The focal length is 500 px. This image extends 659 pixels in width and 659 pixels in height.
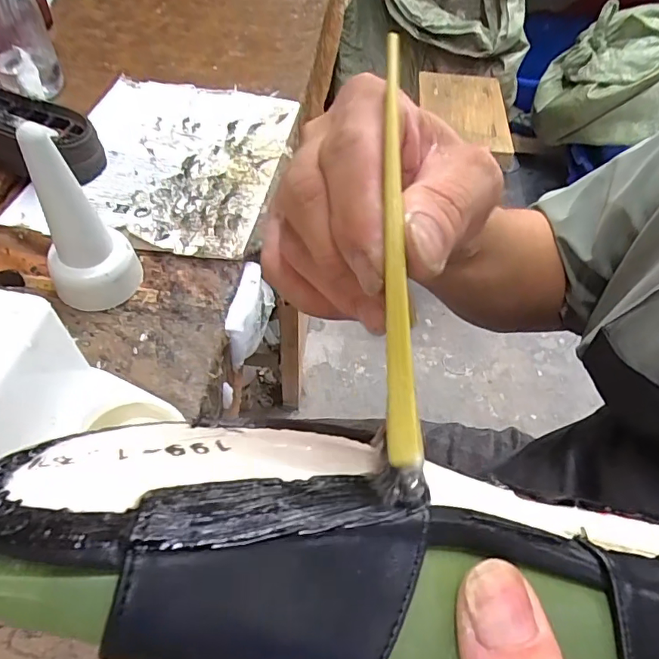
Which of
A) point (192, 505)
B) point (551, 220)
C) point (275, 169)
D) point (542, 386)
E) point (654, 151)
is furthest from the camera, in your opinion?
point (542, 386)

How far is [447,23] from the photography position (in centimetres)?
118.1

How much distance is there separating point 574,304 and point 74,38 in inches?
30.83

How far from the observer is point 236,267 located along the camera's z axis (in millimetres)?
458

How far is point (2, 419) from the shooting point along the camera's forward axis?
0.254 metres

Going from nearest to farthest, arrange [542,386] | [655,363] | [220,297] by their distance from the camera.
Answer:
[655,363] → [220,297] → [542,386]

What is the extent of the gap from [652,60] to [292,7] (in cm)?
81.1

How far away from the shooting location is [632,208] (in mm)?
287

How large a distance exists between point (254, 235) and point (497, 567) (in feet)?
1.331

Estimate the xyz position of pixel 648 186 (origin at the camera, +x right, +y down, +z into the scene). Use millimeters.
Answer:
(180, -81, 282)

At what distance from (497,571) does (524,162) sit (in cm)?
175.4

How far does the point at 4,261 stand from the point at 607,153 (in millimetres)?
1271

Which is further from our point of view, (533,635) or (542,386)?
(542,386)

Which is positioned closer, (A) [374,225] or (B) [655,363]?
(A) [374,225]

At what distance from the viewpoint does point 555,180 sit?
171.9cm

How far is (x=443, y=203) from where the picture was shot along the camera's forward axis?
5.84 inches

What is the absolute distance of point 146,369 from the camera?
39.2 cm

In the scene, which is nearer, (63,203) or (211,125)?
(63,203)

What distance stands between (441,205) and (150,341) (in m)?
0.321

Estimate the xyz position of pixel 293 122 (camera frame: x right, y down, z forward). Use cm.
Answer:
(-4.4, -25.5, 61.5)

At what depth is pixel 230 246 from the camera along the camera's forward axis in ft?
1.524

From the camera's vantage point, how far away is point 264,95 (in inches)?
25.23

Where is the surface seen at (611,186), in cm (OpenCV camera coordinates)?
(17.6, -8.9, 31.2)
